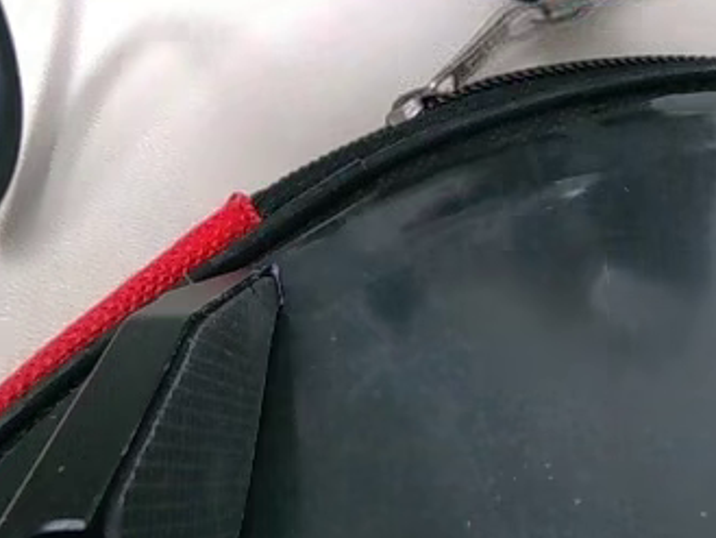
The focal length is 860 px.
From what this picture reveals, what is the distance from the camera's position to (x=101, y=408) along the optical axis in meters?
0.072

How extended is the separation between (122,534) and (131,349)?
0.72 inches

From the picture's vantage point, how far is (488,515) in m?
0.094

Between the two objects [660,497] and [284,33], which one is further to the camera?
[284,33]

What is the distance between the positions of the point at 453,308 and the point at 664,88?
4.5cm

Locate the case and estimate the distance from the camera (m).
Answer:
[645,325], 0.104 m

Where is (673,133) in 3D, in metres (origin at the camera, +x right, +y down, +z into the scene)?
(0.044, -0.019, 0.115)

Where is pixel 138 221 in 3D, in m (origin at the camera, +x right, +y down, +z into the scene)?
(-0.033, -0.007, 0.135)

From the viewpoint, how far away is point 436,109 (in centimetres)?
11.7

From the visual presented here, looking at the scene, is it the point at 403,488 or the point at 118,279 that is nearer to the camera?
the point at 403,488

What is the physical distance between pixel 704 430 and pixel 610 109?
4.6cm

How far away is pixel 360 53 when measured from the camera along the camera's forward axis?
145 millimetres

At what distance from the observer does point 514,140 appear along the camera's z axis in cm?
11.6

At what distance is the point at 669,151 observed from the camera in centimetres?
11.4

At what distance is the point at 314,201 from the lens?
111mm

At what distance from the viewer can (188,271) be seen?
0.106 meters

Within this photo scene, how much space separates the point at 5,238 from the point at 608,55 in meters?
0.098

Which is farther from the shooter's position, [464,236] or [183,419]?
[464,236]
